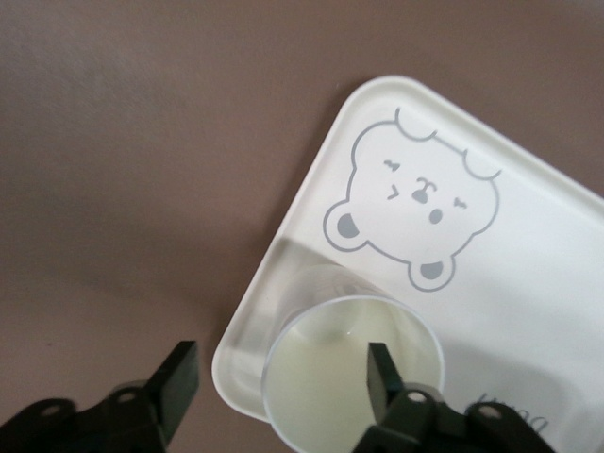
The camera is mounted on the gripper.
Tell me how far into the scene the spot at pixel (448, 354) sits, measured from the camera.
Options: 9.7 inches | 5.2 inches
9.7 inches
The tray at (528, 263) to the spot at pixel (448, 354), how far?
Options: 3.2 inches | 6.6 inches
3.2 inches
Work out how far the spot at pixel (390, 414) is from the spot at pixel (26, 64).
Options: 18.1 inches | 9.3 inches | 4.8 inches | 2.4 inches
9.3 inches
whether the spot at pixel (26, 64) is farther from the viewer than the tray at (528, 263)
Options: Yes | No
No
please estimate depth for the spot at pixel (466, 67)
Options: 5.4 inches | 3.5 inches | 2.3 inches | 8.4 inches
8.4 inches
Distance from camera to the spot at pixel (457, 255) minus distance to the spot at pixel (390, 414): what is it?
Options: 5.0 inches | 7.5 inches | 11.2 inches
5.0 inches
i need the depth for the spot at pixel (465, 153)
Options: 2.1 inches | 8.6 inches | 4.3 inches | 17.3 inches
8.6 inches
What is the depth value of the spot at pixel (439, 268)?
Options: 2.5 inches | 4.7 inches | 9.1 inches | 17.6 inches
9.1 inches
